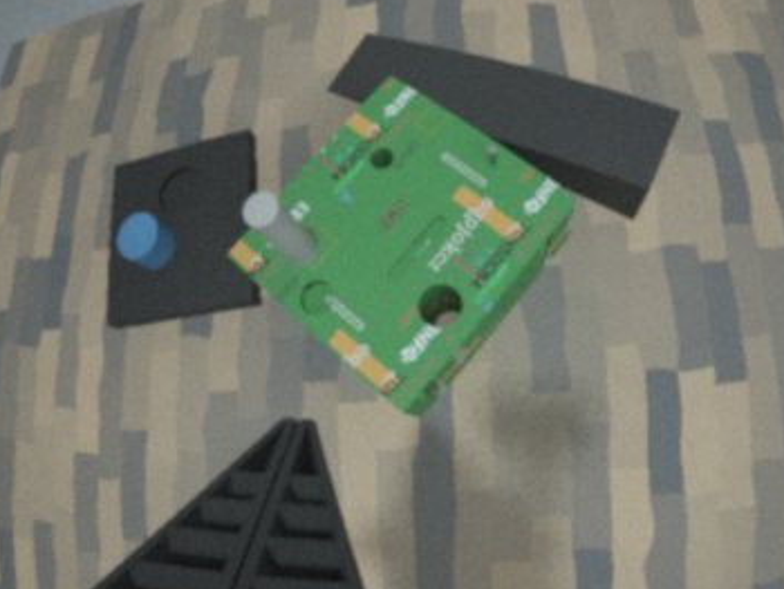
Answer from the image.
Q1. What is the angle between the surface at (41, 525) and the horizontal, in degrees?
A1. about 0 degrees

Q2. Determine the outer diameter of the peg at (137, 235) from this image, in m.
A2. about 0.03 m

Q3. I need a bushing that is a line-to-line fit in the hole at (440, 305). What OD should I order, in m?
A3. about 0.02 m

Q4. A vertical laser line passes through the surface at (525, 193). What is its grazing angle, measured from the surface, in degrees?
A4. about 90 degrees

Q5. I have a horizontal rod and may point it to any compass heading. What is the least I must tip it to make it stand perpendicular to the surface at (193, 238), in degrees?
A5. about 90 degrees

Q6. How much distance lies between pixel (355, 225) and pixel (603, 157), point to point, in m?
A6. about 0.13 m

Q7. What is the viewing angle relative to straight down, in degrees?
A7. about 18 degrees

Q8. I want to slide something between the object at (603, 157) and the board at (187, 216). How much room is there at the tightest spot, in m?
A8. about 0.05 m

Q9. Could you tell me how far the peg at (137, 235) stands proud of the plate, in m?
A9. about 0.02 m

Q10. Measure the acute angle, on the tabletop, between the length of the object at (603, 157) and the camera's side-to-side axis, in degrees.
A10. about 30 degrees

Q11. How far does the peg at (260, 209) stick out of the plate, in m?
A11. about 0.05 m

